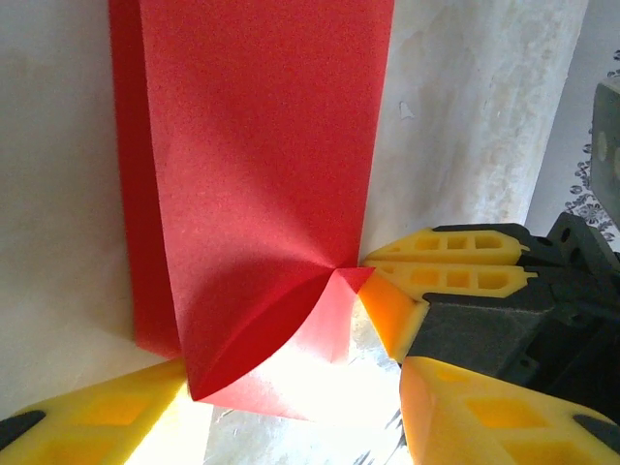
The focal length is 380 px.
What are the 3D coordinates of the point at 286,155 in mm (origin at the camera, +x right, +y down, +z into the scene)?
(-5, -22, 104)

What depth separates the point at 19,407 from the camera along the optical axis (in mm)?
71

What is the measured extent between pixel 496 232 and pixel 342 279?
70 millimetres

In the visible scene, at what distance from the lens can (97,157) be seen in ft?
0.228

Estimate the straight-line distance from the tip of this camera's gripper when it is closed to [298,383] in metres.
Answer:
0.063

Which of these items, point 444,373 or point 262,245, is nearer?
point 444,373

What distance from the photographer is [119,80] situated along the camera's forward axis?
6.8cm

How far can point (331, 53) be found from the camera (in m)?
0.108

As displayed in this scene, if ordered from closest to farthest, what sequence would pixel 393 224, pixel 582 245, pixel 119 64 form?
pixel 119 64 → pixel 582 245 → pixel 393 224

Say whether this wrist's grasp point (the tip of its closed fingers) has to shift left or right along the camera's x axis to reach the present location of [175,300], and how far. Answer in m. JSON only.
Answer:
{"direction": "left", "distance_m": 0.030}

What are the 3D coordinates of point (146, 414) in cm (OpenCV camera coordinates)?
(-2.7, 3.0, 6.4)

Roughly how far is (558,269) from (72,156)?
0.151 meters

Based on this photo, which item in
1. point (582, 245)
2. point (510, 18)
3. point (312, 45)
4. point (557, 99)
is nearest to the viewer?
point (312, 45)

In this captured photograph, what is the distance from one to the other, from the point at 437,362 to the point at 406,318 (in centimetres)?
5.1

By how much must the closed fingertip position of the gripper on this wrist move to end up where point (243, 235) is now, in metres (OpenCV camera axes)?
(-0.016, -0.034, 0.004)

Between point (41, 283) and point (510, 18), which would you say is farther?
point (510, 18)

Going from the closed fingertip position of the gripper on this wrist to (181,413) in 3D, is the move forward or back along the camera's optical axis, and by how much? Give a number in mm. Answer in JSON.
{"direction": "back", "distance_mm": 21}

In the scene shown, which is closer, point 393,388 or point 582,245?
point 582,245

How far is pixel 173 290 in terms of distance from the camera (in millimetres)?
85

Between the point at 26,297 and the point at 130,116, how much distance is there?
3.8 cm

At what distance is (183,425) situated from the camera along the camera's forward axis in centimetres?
7.3

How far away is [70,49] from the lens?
6.2cm

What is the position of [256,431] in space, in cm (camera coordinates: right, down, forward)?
(-1.7, 7.2, 13.9)

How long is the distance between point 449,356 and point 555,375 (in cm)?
3.6

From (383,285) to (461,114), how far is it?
123mm

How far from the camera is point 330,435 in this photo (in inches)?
7.73

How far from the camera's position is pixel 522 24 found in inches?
10.10
